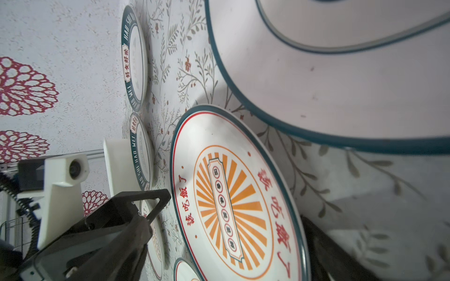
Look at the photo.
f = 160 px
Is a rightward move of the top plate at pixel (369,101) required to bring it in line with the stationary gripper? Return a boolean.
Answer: false
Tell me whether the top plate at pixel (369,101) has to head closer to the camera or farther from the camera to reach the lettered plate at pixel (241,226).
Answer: farther
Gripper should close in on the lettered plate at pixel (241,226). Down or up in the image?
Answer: down
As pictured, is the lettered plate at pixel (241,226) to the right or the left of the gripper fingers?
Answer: right
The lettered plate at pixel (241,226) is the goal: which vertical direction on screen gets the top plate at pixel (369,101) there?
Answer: down
